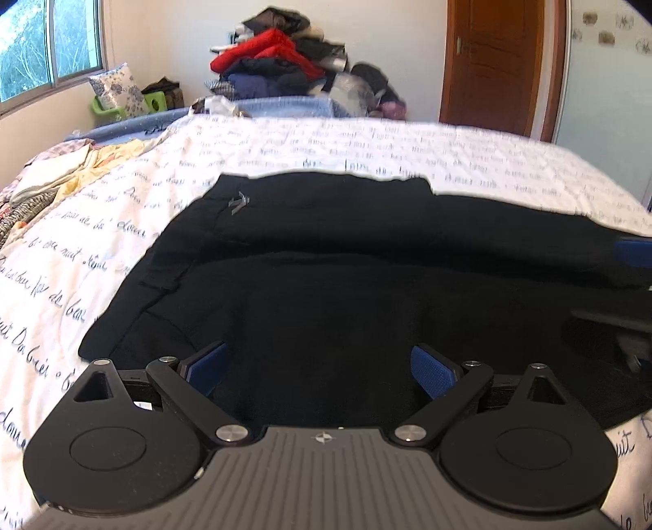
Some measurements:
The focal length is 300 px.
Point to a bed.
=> [366, 142]
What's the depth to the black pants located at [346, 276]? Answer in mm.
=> 250 mm.
